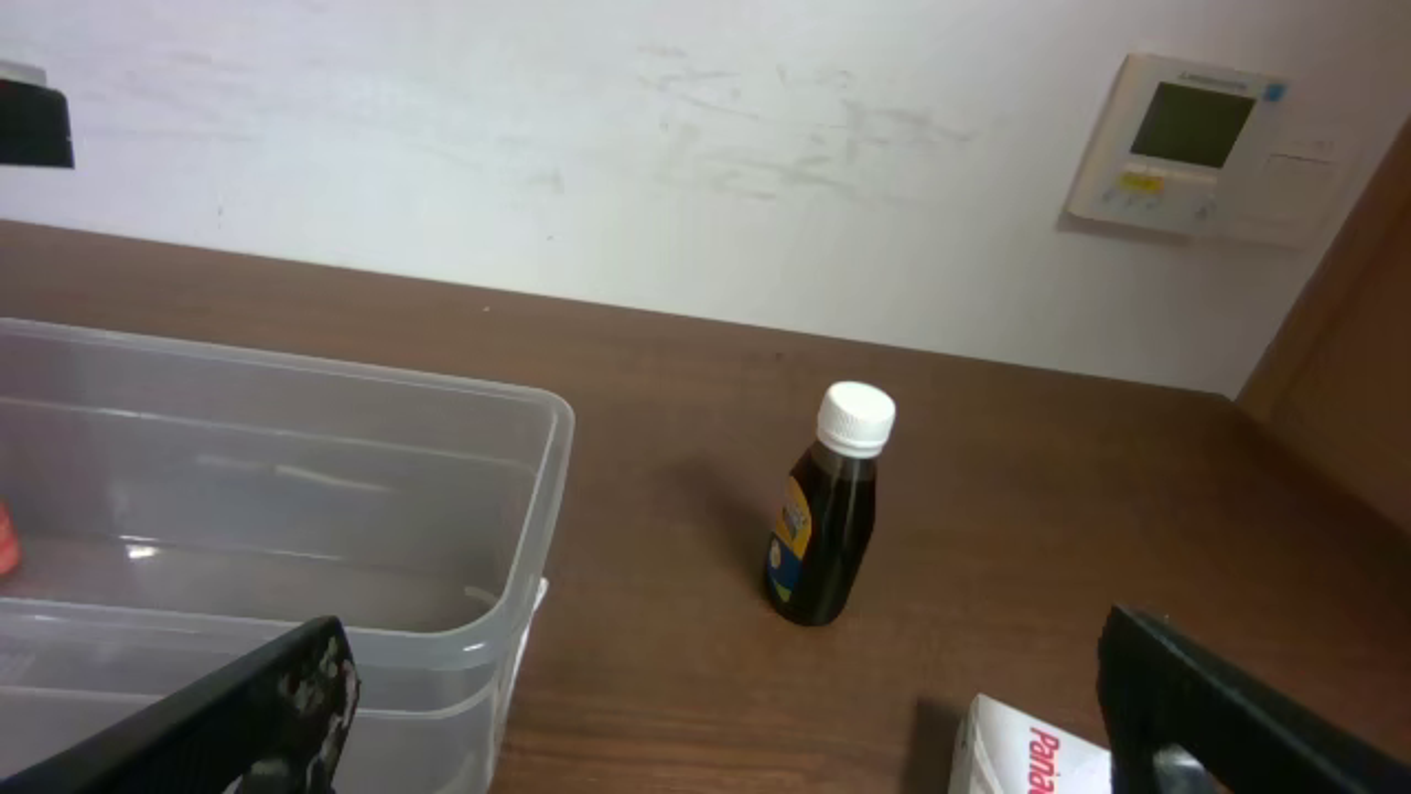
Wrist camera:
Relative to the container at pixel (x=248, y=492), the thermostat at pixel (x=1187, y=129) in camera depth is farther.
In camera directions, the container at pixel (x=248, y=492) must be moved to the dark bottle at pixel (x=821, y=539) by 242 millimeters to the right, 22 millimeters down and 16 millimeters forward.
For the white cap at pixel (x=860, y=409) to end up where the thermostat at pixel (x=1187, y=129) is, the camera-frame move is 333 millimeters to the right, 223 millimeters up and 286 millimeters forward.
